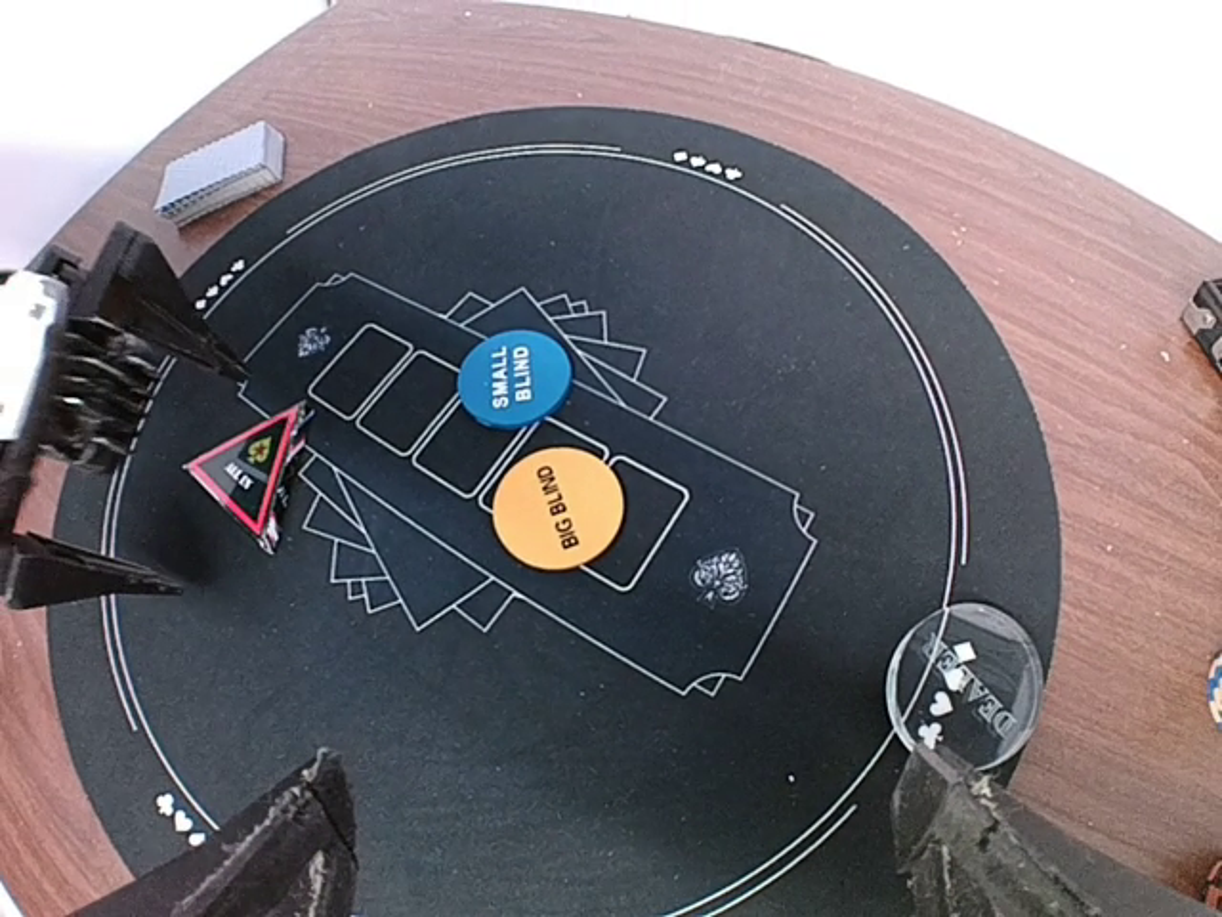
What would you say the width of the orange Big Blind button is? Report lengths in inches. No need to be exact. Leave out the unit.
2
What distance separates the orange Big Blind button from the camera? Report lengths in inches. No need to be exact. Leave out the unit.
9
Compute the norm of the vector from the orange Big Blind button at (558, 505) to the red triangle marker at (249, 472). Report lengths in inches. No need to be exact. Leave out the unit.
6
